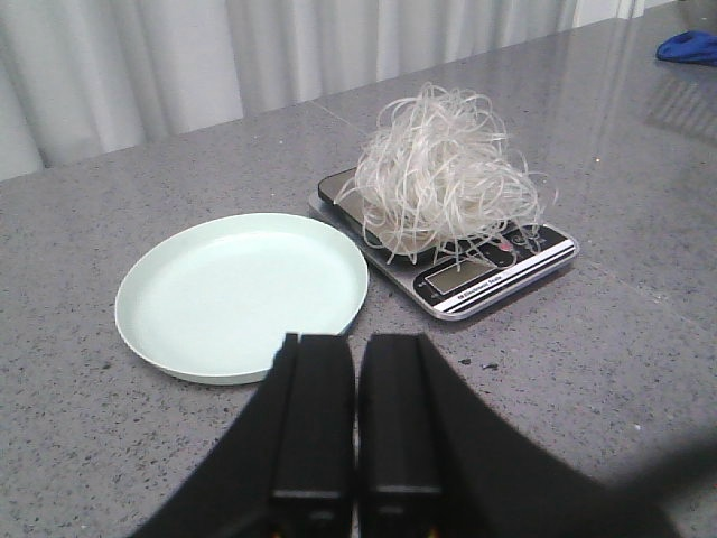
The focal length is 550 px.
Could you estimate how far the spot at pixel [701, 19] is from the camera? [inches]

40.4 in

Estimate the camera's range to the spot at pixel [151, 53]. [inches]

25.9 in

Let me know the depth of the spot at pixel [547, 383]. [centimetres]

34.9 cm

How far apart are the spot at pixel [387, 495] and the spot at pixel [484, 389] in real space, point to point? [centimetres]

28.8 cm

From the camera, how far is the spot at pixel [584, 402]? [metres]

0.337 m

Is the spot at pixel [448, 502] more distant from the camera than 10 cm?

No

